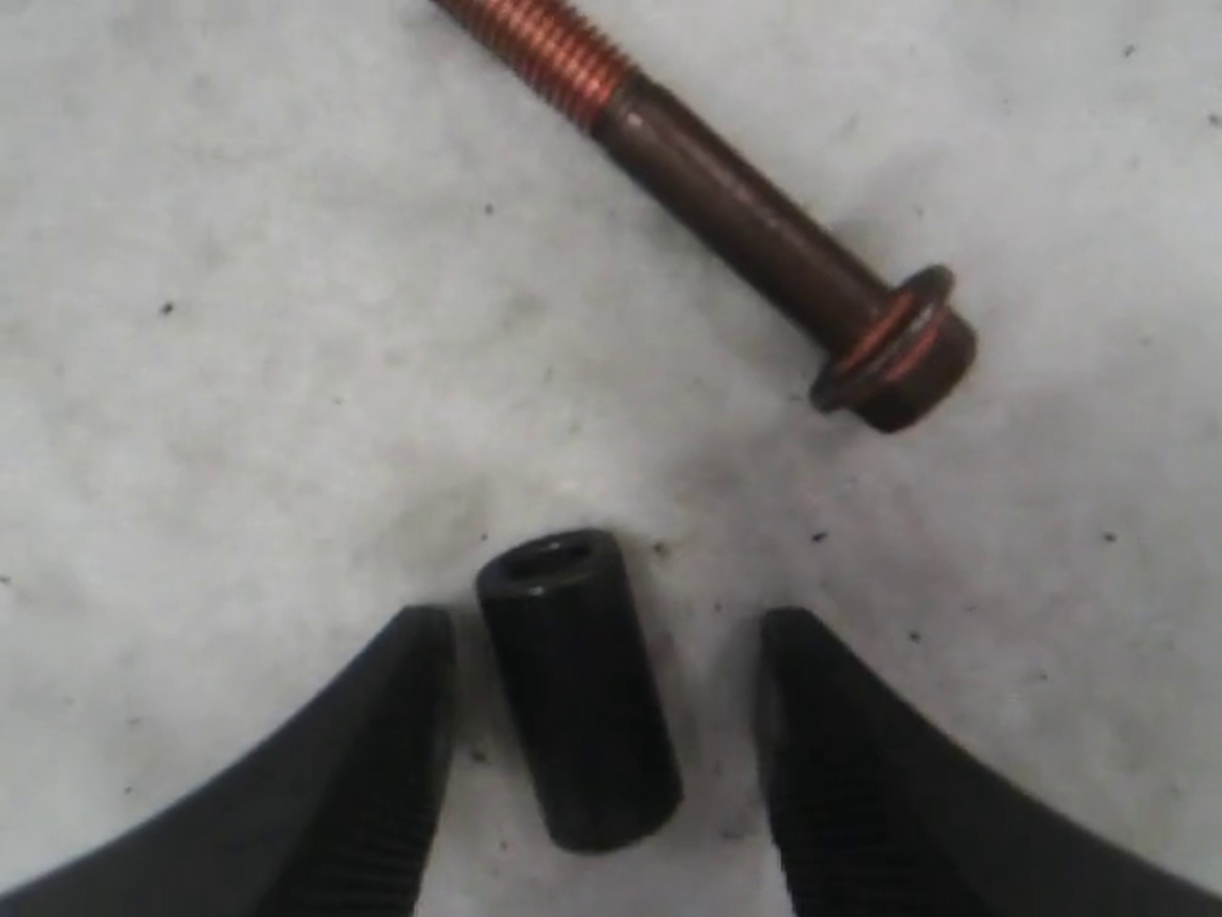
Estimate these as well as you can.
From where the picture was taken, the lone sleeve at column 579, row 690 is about 0.110 meters away.
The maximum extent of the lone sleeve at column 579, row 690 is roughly 0.038 meters.
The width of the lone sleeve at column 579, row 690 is 0.018 meters.
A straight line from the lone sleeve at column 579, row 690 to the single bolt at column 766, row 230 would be 0.057 meters long.
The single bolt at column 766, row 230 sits 0.103 meters from the camera.
